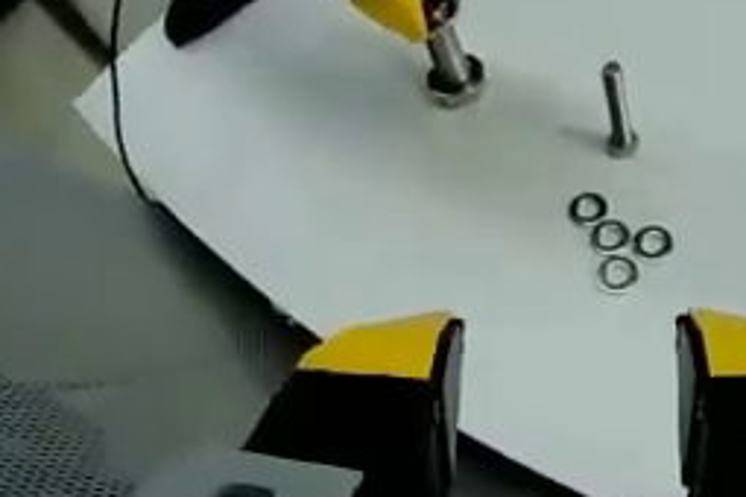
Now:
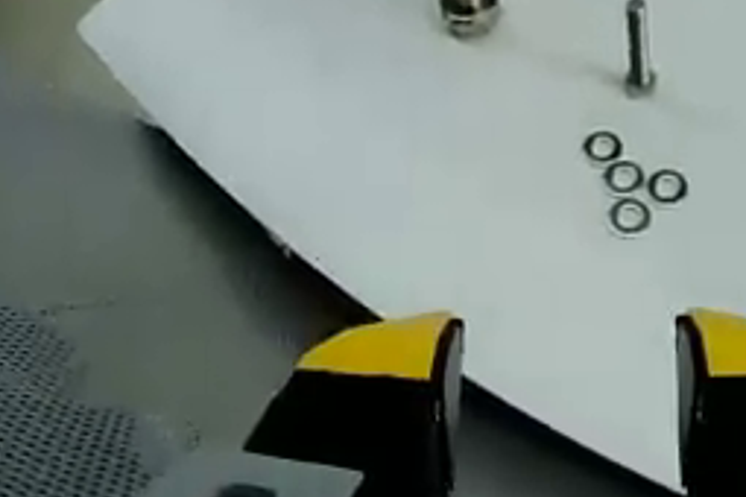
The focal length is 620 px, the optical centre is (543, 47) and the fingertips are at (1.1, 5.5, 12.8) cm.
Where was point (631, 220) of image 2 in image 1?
[618, 277]
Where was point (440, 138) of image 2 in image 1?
[431, 207]
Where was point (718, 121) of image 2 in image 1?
[700, 171]
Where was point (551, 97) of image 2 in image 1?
[536, 162]
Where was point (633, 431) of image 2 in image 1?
[633, 478]
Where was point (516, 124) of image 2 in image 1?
[504, 190]
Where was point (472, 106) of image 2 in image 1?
[460, 176]
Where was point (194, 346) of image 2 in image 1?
[203, 413]
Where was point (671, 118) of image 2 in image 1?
[654, 176]
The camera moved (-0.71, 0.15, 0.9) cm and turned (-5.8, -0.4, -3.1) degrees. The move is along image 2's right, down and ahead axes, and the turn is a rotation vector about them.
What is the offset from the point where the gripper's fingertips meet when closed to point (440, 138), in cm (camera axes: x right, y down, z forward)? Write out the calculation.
In image 1: (431, 207)
Lens distortion: small
Without the rotation = (431, 207) rotated by (5.8, 0.4, 3.1) degrees = (431, 135)
Disparity in x = 431 - 440 = -9 px, too small to triangulate
Depth ≈ 31.2 cm
Right of the camera ≈ -5.3 cm
Down from the camera ≈ 4.7 cm
From the fingertips = (right, down, depth) - fingertips = (-5.3, 4.7, 31.2) - (1.1, 5.5, 12.8) = (-6.4, -0.8, 18.4) cm
If I closed now, would that point be between the fingertips? no
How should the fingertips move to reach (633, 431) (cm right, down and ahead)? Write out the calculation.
In image 1: (633, 478)
Lens distortion: too large to triangulate
Depth ≈ 20.3 cm
Right of the camera ≈ 3.4 cm
Down from the camera ≈ 14.7 cm
From the fingertips = (right, down, depth) - fingertips = (3.4, 14.7, 20.3) - (1.1, 5.5, 12.8) = (2.3, 9.2, 7.5) cm
If I closed now, would that point be between the fingertips? no
